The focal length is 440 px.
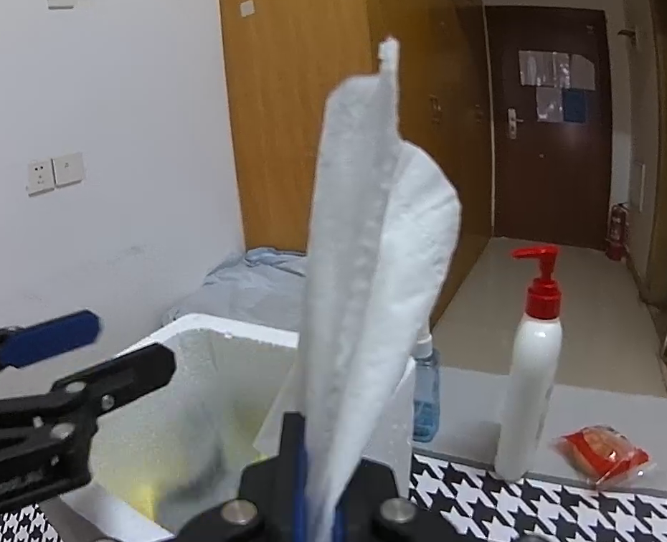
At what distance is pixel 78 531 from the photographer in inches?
5.96

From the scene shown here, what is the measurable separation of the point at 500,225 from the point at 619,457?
3.624 meters

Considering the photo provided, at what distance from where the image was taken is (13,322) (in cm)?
91.4

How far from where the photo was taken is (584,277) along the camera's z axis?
8.946 ft

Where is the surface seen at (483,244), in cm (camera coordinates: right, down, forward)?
(117.0, -22.4, 331.1)

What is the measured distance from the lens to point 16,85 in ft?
2.755

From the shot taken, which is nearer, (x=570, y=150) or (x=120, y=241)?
(x=120, y=241)

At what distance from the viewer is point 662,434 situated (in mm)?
341

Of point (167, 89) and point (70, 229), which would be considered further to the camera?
point (167, 89)

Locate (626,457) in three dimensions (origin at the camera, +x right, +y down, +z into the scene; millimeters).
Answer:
(259, 155, 295)

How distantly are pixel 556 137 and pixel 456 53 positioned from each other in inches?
58.12

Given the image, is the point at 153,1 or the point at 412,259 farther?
the point at 153,1

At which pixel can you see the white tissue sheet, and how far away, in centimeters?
(373, 269), 8.4 centimeters

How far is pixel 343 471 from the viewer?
0.082m

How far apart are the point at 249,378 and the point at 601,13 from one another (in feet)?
12.853

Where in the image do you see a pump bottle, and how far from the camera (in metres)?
[531,391], 0.298 metres

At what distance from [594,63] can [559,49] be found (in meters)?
0.305

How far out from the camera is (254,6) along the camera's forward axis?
1372mm

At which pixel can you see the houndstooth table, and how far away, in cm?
(638, 531), 24.3 cm

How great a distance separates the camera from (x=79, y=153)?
104.9 centimetres

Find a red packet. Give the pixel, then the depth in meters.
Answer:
[602,452], 0.312 meters
